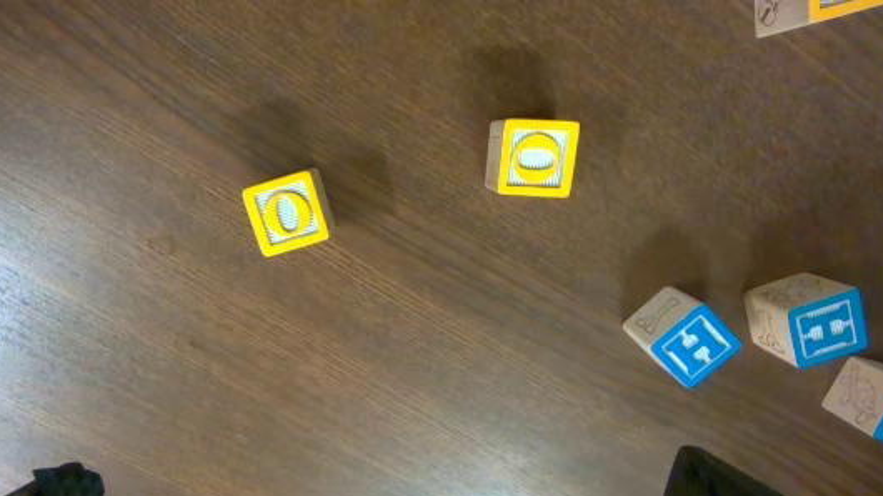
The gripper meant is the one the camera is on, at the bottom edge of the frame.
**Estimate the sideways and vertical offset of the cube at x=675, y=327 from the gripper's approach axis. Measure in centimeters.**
Right by 13.7cm, down by 4.3cm.

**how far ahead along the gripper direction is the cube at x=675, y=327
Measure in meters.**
0.139m.

